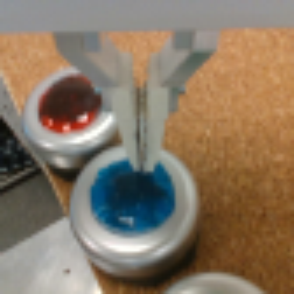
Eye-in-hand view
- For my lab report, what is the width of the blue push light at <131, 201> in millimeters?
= 39
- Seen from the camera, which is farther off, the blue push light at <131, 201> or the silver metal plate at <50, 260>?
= silver metal plate
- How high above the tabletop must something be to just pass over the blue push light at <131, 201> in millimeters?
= 47
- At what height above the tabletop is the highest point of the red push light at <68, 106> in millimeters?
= 44
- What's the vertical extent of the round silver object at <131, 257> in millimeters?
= 43
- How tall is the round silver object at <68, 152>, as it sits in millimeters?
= 40
